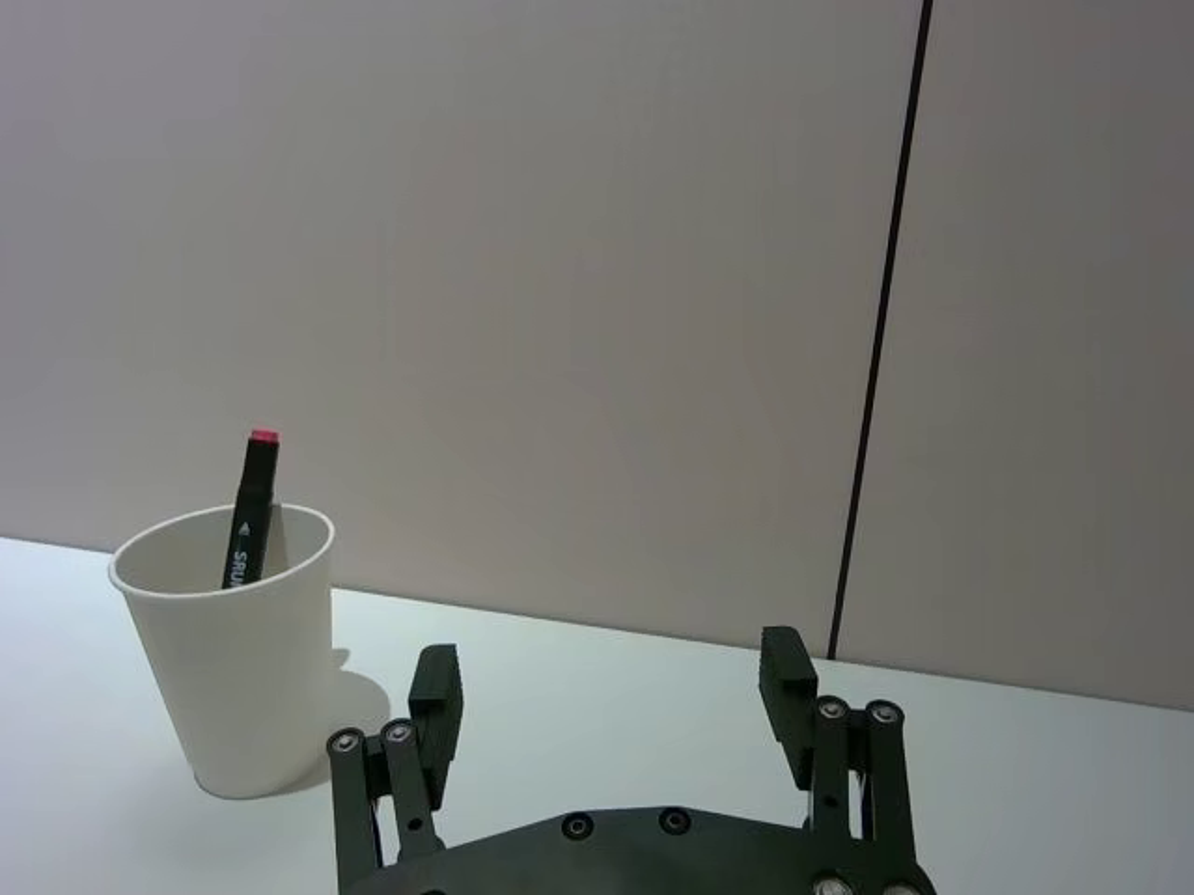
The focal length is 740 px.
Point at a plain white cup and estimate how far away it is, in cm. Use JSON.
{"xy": [237, 653], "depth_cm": 29.7}
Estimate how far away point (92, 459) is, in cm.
51.0
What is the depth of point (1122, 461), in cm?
35.3
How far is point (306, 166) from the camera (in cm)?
39.8
